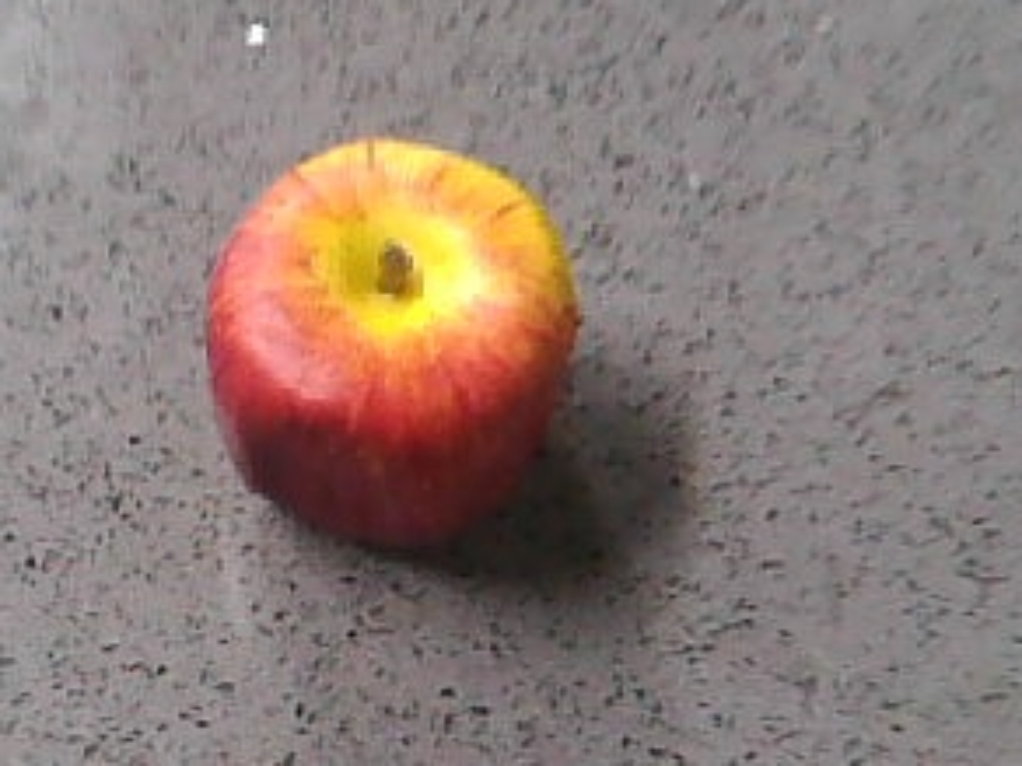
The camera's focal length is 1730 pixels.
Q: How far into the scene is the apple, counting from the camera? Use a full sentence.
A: The apple lies at roughly 30.4 cm from the camera.
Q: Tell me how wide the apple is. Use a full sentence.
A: The apple has a width of 6.5 cm.
